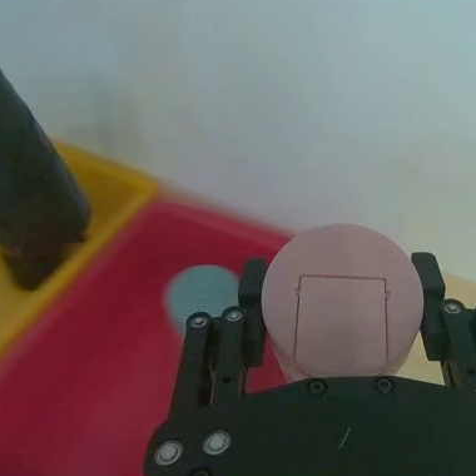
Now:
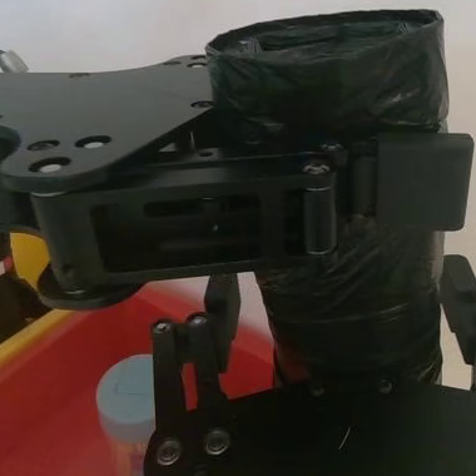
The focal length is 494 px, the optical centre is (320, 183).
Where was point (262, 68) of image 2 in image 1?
moved
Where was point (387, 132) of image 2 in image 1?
moved
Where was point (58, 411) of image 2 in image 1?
[117, 322]
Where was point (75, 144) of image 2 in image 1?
moved
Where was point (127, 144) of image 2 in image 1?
moved
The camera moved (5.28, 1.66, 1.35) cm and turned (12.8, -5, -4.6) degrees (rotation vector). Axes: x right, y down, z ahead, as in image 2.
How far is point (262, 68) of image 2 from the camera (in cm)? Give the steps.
Same point in image 1: it moved, so can't triangulate
Estimated depth ≈ 8.7 cm
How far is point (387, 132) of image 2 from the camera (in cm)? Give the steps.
Same point in image 1: it moved, so can't triangulate
Estimated depth ≈ 9.7 cm
